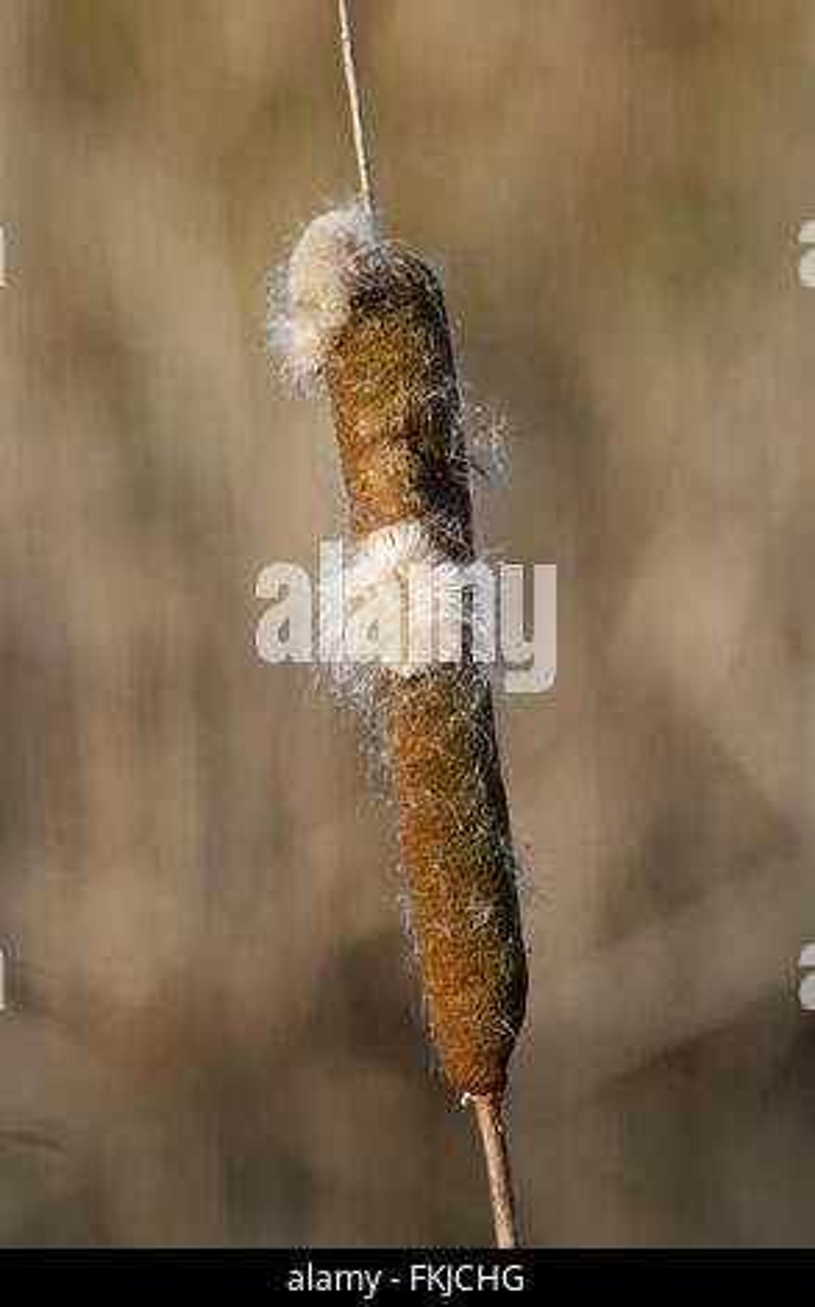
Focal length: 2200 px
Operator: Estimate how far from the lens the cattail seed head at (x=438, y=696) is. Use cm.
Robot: The camera is 42.3 cm from the cattail seed head at (x=438, y=696).
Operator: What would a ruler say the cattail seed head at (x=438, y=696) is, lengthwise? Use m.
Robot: It comes to about 0.170 m.
